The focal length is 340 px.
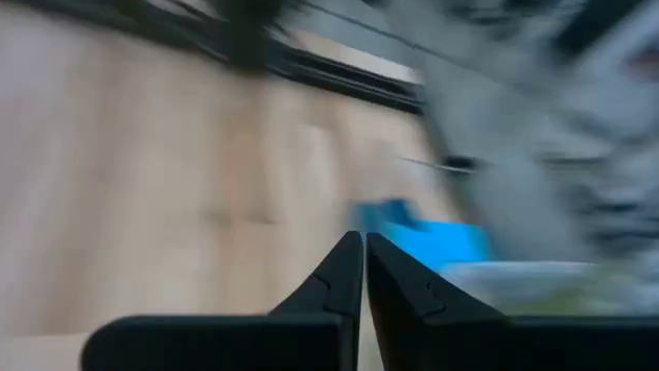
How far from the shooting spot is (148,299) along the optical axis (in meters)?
0.306

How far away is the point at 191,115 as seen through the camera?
17.91 inches

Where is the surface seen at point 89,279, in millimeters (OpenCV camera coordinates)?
(-211, 83, 296)

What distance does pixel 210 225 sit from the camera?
0.375m

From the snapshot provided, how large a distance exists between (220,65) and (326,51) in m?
0.239

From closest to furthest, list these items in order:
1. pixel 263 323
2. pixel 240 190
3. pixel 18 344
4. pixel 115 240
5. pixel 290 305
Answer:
pixel 263 323 → pixel 290 305 → pixel 18 344 → pixel 115 240 → pixel 240 190

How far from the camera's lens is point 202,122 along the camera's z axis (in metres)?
0.456

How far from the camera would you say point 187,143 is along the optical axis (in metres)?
0.426

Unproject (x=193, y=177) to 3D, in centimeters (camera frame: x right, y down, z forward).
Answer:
(-16.0, -1.0, 40.1)

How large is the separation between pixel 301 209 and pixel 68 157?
0.259 m

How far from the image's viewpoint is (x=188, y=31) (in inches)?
20.45

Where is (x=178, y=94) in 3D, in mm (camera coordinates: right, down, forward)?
(-208, -125, 467)

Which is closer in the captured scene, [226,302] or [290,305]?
[290,305]

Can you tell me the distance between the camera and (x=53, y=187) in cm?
32.9

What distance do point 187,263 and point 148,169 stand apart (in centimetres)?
12.2

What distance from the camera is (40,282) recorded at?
0.280 metres

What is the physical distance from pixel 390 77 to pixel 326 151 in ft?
1.000

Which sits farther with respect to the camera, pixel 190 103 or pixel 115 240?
pixel 190 103

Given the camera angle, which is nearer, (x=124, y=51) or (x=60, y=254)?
(x=60, y=254)

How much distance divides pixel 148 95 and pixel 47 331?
0.294m

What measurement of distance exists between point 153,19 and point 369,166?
38.9 centimetres

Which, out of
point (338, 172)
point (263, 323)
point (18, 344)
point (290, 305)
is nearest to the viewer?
point (263, 323)

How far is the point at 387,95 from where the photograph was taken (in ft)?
2.273
